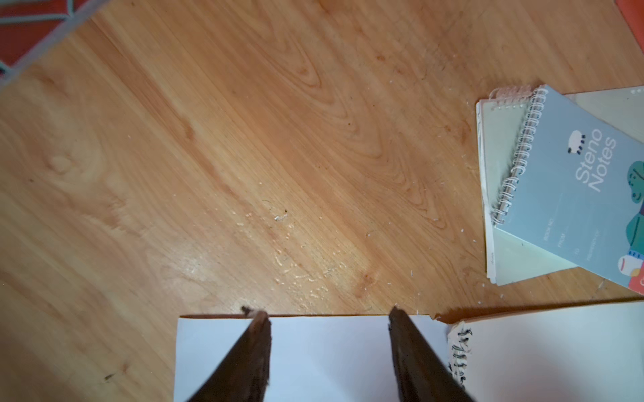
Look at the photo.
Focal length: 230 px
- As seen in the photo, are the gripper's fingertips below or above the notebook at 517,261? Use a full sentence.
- In the photo, the gripper's fingertips are below the notebook at 517,261.
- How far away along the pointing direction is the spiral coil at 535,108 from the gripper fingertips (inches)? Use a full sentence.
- Only counting the approach direction, the spiral coil at 535,108 is forward of the fingertip plane by 7.7 in.
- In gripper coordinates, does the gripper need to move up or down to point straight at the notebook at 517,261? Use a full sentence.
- For pointing at the notebook at 517,261, the required vertical shift in the gripper's own frame is down.
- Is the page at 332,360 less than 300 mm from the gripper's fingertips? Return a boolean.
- true
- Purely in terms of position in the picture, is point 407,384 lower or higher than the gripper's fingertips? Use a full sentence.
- Point 407,384 is lower in the picture.
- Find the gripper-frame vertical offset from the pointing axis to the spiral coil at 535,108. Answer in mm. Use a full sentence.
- The gripper's vertical error to the spiral coil at 535,108, expressed in its own frame, is 57 mm up.
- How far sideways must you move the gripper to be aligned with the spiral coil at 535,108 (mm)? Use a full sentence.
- In the left-right direction, the spiral coil at 535,108 is displaced from the claw by 230 mm right.
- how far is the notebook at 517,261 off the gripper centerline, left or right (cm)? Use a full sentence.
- The left/right gap between the gripper fingers and the notebook at 517,261 measures 21.3 cm right.
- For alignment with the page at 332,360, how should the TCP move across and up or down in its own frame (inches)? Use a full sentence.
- The in-plane displacement from the gripper axis to the page at 332,360 amounts to 0.3 in right and 5.9 in down.
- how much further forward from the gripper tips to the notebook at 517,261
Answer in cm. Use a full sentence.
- In the gripper's forward direction, the gap from the tips to the notebook at 517,261 measures 12.8 cm.
